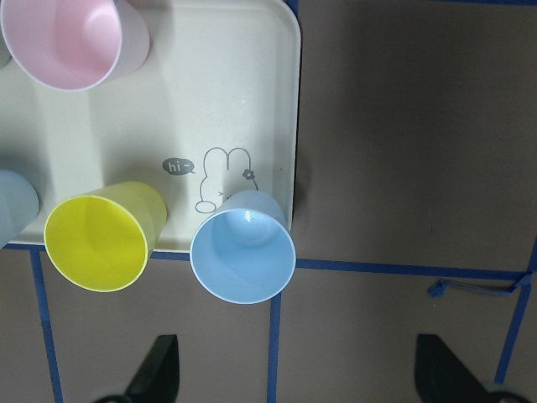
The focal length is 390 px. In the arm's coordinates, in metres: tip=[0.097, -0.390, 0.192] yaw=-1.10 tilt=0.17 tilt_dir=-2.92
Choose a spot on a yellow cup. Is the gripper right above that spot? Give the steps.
Yellow cup: pixel (101, 231)
Going straight down, the gripper lands at: (294, 208)
Offset right in the picture ~ -0.163 m
Offset up in the picture ~ -0.009 m
Picture right, in the arm's axes = (cos(yaw), sin(yaw)) = (cos(-1.10), sin(-1.10)) = (0.454, -0.891)
Picture up, in the arm's axes = (-sin(yaw), cos(yaw)) = (0.891, 0.454)
Move = offset right * picture right + offset up * picture up = -0.163 * (0.454, -0.891) + (-0.009) * (0.891, 0.454) = (-0.082, 0.141) m
New position = tip + move = (0.097, -0.390) + (-0.082, 0.141) = (0.015, -0.249) m
Length of the move = sqrt((-0.082)**2 + 0.141**2) = 0.163 m
Lined up (within 0.02 m)? 0.163 >= 0.02, so no
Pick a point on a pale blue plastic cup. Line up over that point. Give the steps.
Pale blue plastic cup: pixel (19, 201)
Going straight down, the gripper lands at: (294, 208)
Offset right in the picture ~ -0.233 m
Offset up in the picture ~ 0.016 m
Picture right, in the arm's axes = (cos(yaw), sin(yaw)) = (cos(-1.10), sin(-1.10)) = (0.454, -0.891)
Picture up, in the arm's axes = (-sin(yaw), cos(yaw)) = (0.891, 0.454)
Move = offset right * picture right + offset up * picture up = -0.233 * (0.454, -0.891) + 0.016 * (0.891, 0.454) = (-0.092, 0.215) m
New position = tip + move = (0.097, -0.390) + (-0.092, 0.215) = (0.005, -0.175) m
Length of the move = sqrt((-0.092)**2 + 0.215**2) = 0.234 m
Lined up before the move (within 0.02 m)? 0.234 >= 0.02, so no
